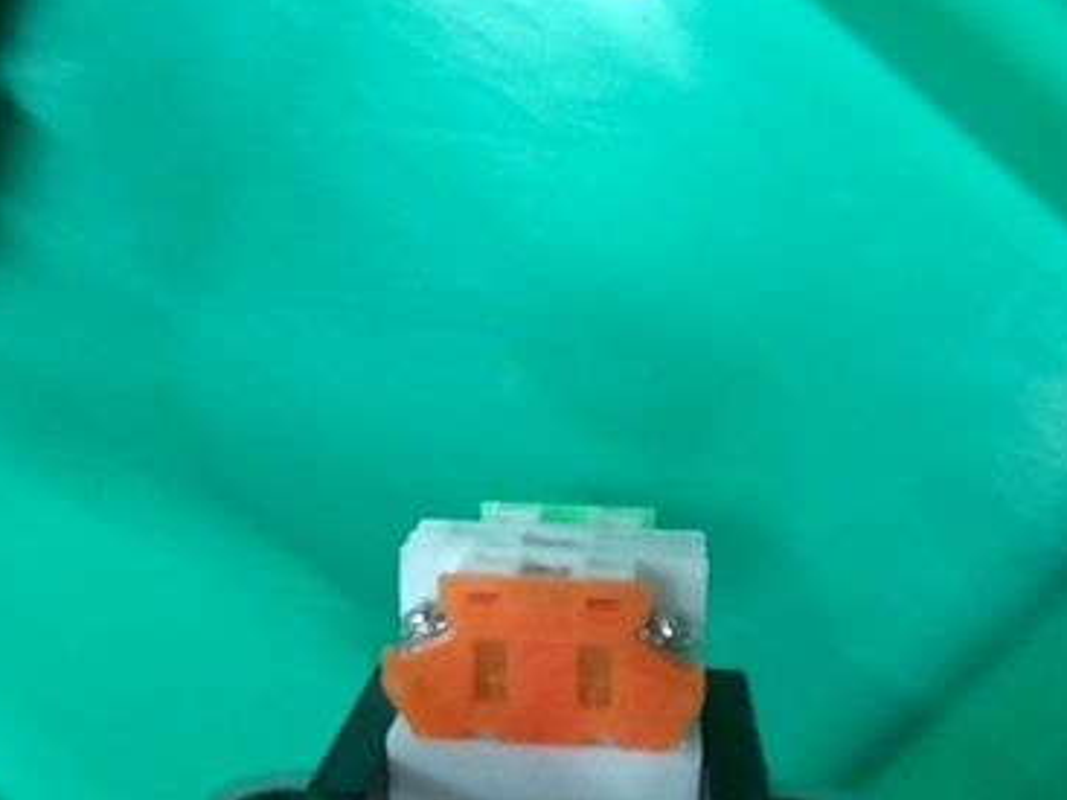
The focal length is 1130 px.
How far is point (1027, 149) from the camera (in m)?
0.16
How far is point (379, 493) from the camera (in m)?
0.19
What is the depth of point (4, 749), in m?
0.22
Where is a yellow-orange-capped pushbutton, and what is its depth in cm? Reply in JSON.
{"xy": [545, 658], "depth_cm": 12.6}
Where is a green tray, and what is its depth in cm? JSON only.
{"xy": [475, 141], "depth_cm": 17.9}
